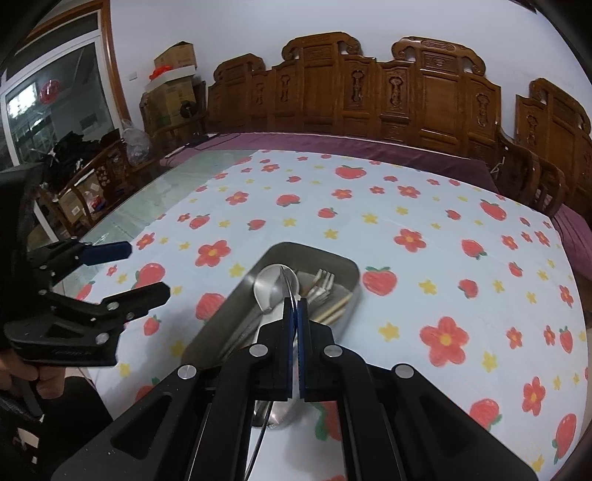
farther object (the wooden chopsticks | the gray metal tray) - The wooden chopsticks
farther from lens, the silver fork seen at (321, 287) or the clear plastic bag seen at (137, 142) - The clear plastic bag
